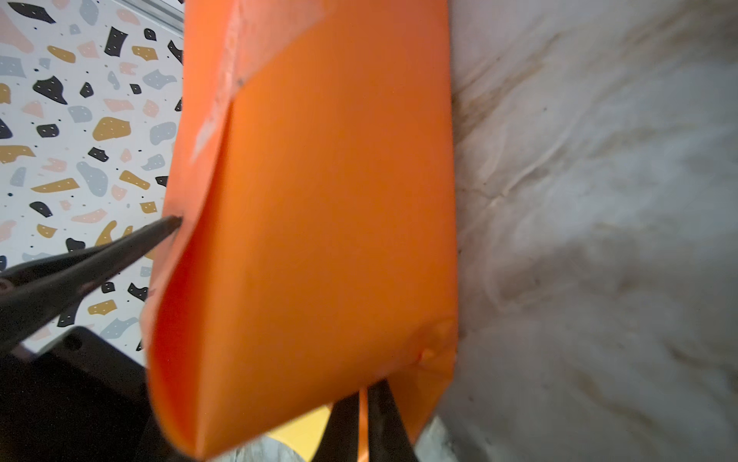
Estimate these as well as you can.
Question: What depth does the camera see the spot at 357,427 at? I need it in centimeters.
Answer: Around 6.6 cm

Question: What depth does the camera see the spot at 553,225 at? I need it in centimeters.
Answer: Around 7.3 cm

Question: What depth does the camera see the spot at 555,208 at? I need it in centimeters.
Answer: Around 7.3 cm

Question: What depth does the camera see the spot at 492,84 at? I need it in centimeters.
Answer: Around 9.1 cm

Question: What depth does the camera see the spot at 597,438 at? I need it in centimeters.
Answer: Around 6.1 cm

